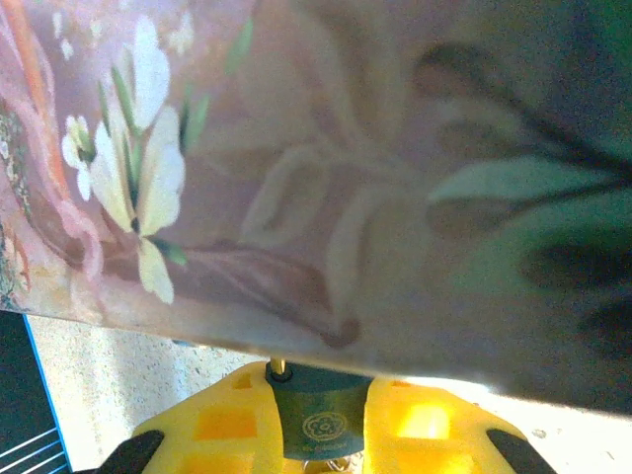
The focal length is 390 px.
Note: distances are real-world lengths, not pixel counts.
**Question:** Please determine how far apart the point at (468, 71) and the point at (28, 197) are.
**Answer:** Straight line: 3.1 inches.

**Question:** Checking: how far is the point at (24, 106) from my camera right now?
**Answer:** I'd say 2.6 inches.

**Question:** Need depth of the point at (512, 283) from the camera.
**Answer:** Close to 1.6 inches.

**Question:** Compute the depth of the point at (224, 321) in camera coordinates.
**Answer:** Looks like 2.2 inches.

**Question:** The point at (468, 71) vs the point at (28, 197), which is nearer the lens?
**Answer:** The point at (468, 71) is closer.

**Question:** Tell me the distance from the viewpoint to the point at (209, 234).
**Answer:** Somewhere near 2.1 inches.

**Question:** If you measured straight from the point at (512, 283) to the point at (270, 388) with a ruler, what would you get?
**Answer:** I'd say 2.1 inches.

